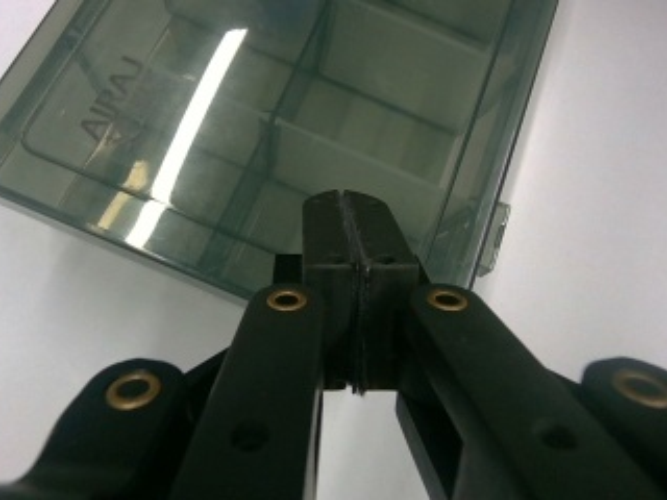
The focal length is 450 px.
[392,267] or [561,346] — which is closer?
[392,267]

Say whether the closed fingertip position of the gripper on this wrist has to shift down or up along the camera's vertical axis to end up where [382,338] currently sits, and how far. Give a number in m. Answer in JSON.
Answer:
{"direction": "down", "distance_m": 0.022}

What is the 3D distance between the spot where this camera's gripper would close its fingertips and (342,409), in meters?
0.074

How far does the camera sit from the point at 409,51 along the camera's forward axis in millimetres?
154

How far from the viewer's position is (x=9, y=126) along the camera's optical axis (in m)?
0.115

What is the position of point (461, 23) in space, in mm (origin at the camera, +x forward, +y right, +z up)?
(195, 54, 96)

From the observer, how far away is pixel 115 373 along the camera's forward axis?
0.204ft

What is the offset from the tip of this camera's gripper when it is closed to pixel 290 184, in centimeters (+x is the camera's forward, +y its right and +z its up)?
(5.4, -1.5, 1.9)

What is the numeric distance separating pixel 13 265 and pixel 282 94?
4.50 inches

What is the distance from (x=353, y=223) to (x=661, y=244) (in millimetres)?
154

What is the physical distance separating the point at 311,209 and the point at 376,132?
0.079 meters

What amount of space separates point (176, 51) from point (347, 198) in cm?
10.5

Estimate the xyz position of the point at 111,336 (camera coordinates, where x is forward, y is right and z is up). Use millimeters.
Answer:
(146, -74, -29)

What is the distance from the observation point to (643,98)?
8.13 inches

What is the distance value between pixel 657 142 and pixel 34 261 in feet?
0.828

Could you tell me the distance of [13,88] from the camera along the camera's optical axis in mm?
116

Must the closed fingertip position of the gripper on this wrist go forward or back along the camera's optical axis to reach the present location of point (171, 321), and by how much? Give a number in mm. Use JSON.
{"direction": "forward", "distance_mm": 43}

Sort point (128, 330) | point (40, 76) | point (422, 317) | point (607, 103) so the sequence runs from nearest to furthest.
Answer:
point (422, 317) < point (40, 76) < point (128, 330) < point (607, 103)

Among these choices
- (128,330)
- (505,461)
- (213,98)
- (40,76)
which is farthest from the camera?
(213,98)

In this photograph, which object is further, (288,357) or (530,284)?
(530,284)

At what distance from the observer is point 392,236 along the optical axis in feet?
0.316

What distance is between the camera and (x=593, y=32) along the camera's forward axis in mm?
212

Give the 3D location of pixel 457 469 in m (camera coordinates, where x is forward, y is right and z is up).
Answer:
(0.068, 0.018, -0.033)

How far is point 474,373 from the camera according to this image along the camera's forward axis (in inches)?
2.44

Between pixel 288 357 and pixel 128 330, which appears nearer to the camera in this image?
pixel 288 357

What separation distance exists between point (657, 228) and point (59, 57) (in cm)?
22.6

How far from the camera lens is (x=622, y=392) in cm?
6.2
